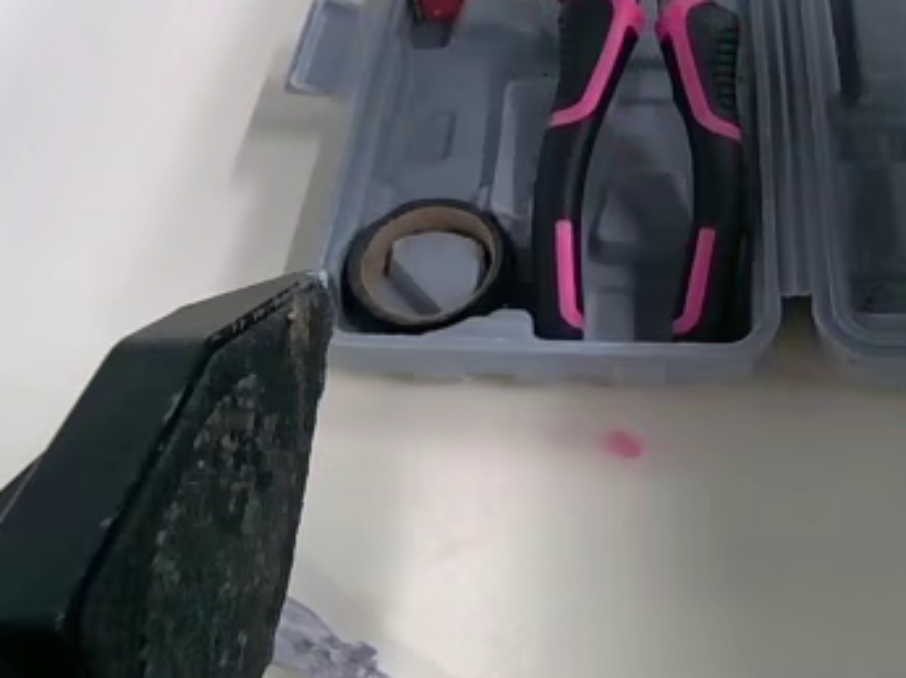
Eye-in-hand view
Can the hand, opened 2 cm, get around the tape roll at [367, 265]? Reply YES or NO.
NO
